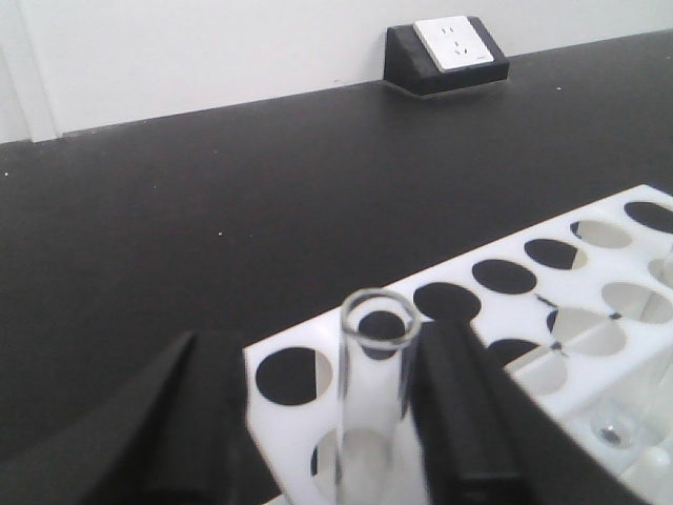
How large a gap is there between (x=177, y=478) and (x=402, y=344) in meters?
0.04

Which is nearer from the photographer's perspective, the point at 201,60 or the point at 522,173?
the point at 522,173

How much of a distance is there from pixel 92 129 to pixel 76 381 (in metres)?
0.38

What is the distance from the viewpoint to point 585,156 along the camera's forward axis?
0.51 m

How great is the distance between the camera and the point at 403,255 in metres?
0.37

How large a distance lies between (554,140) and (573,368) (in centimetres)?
44.0

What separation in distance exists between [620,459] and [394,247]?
0.645 ft

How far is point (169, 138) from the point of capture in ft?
1.83

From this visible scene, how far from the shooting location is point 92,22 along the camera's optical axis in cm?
53.6

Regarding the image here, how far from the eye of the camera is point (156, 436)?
0.08 m

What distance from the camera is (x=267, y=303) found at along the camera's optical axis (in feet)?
1.08

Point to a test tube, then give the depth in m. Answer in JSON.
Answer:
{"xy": [376, 394], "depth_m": 0.099}

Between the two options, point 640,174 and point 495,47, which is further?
point 495,47

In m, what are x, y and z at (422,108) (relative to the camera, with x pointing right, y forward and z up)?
(0.116, 0.627, 0.148)

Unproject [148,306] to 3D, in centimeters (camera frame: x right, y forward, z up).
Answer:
(-11.2, 32.8, -4.7)

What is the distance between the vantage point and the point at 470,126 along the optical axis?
1.889 feet

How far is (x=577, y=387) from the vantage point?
0.15 m

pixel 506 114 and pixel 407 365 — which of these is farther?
pixel 506 114
